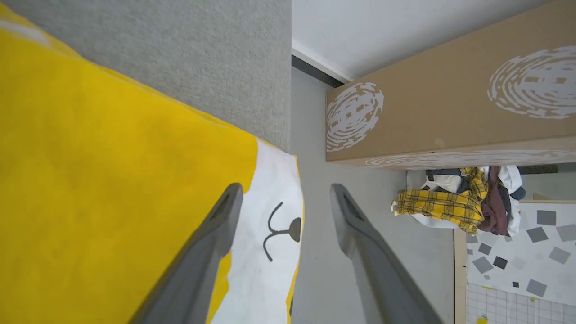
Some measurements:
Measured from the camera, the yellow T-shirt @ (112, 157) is 10.4 centimeters away.
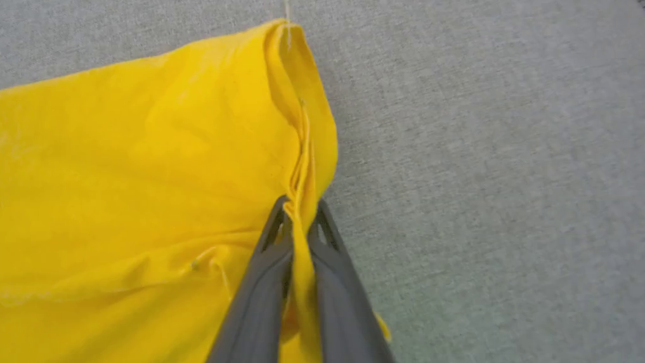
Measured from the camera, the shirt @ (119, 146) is 12.3 centimeters away.
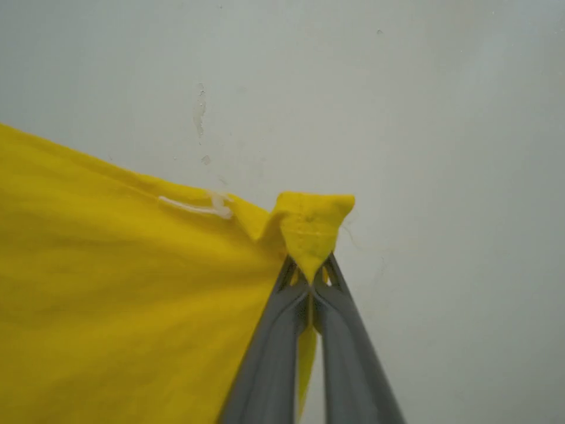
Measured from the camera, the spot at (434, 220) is 30.1 centimeters away.
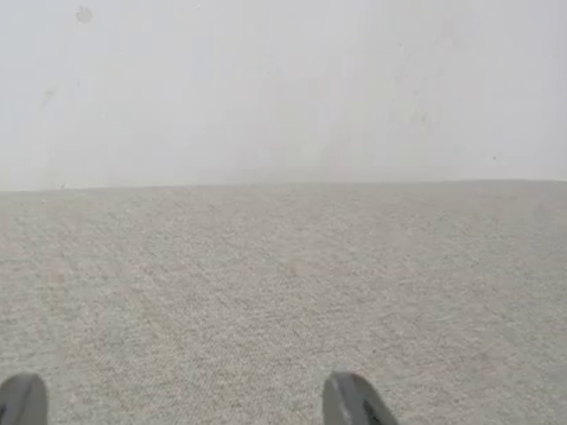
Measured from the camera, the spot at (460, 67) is 61.7 centimeters away.
